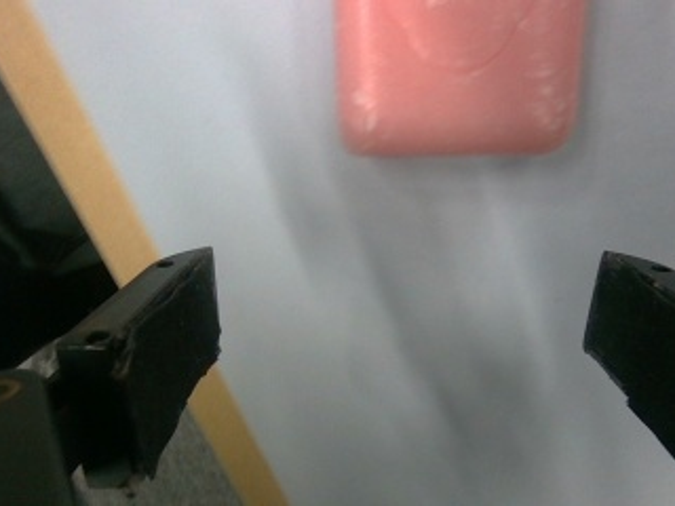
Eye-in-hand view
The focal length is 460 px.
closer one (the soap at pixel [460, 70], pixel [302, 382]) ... soap at pixel [460, 70]
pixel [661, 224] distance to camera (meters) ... 0.128
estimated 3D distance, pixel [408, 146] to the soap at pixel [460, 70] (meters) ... 0.019
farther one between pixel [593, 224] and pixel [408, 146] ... pixel [593, 224]
